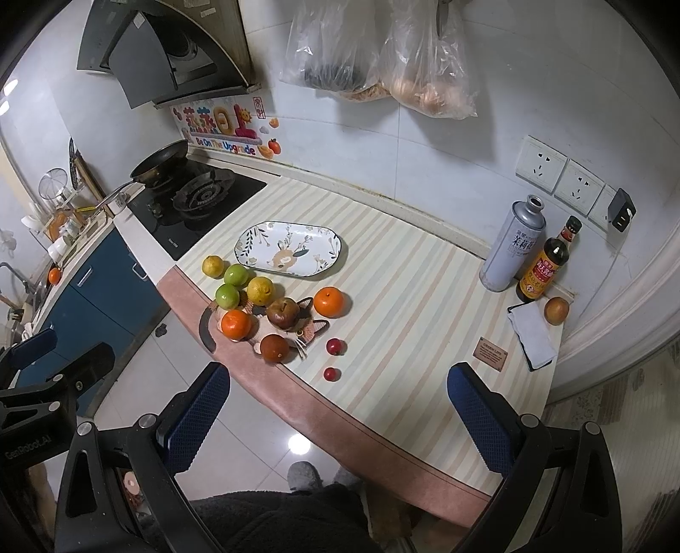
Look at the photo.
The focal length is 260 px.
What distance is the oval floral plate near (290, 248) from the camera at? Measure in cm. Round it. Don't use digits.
sixty-five centimetres
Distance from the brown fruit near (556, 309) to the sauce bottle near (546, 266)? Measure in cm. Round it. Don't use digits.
twelve centimetres
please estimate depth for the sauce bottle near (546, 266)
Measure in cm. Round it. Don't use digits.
forty-two centimetres
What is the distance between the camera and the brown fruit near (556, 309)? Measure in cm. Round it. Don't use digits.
forty-five centimetres
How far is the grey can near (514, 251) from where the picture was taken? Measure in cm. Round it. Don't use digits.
forty-three centimetres
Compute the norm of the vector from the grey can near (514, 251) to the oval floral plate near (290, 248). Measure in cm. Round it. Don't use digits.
fifty-two centimetres
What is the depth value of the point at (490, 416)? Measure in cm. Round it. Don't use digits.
seven centimetres
